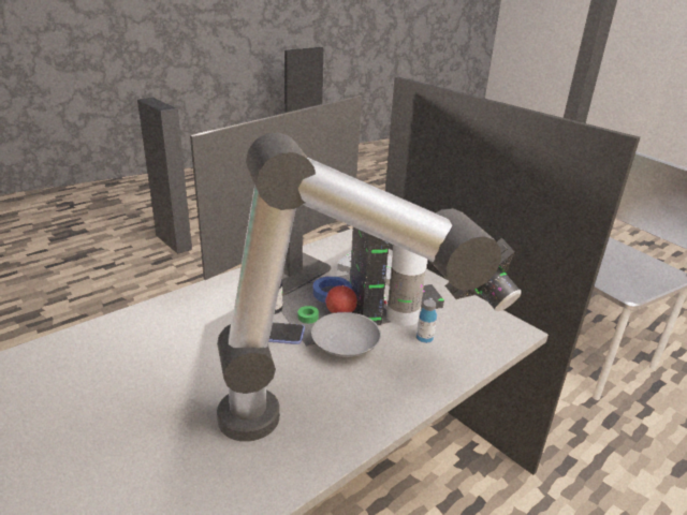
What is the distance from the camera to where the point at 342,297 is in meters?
1.427

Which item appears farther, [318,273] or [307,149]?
[318,273]

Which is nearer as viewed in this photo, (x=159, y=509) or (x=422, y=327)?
(x=159, y=509)

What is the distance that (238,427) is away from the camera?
107.2 centimetres

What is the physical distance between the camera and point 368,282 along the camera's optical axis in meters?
1.368

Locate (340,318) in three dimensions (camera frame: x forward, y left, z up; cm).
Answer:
(141.6, 0.7, -15.6)

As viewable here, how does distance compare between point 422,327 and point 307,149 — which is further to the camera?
point 307,149

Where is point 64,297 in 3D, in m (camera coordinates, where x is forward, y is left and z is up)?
(2.652, 1.339, -0.193)

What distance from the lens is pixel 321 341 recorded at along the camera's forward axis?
1.350 meters

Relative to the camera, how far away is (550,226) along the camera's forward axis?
1531 millimetres

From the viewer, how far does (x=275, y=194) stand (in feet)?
2.822

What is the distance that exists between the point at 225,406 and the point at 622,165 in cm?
107.4

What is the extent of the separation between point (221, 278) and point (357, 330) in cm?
46.5

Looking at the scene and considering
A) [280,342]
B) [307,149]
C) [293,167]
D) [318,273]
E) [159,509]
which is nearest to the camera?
[293,167]

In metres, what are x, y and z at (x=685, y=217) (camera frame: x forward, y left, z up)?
(2.117, -1.312, 0.154)

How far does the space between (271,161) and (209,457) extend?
0.587 m

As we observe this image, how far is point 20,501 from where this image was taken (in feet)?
3.120

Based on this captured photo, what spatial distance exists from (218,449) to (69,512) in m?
0.267

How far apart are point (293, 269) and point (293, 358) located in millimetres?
370

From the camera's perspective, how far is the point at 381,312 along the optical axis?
1420mm

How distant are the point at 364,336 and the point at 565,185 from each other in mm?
666

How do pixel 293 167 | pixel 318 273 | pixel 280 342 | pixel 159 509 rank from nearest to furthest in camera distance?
pixel 293 167 → pixel 159 509 → pixel 280 342 → pixel 318 273

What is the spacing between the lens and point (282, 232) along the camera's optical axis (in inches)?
36.06
